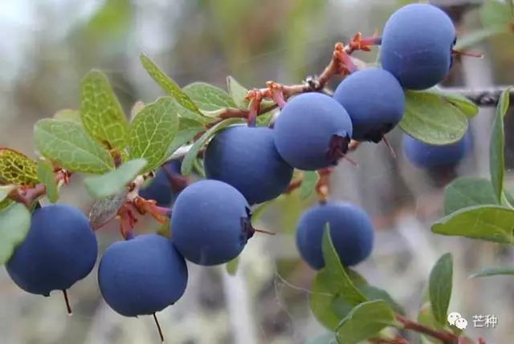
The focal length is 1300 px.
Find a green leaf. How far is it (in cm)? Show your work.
Pixel: (499, 146)
Edge pixels: (496, 199), (503, 91)
Apparent size = √((503 - 496)² + (199 - 91)²) = 108 px
Physical size ≈ 1.1 cm
Depth = focal length × physical size / apparent size = 1300 × 1.1 / 108 = 13.2 cm
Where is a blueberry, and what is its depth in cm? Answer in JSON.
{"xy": [54, 251], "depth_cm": 12.5}
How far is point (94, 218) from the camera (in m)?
0.13
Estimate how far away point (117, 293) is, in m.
0.13
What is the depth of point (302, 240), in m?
0.17
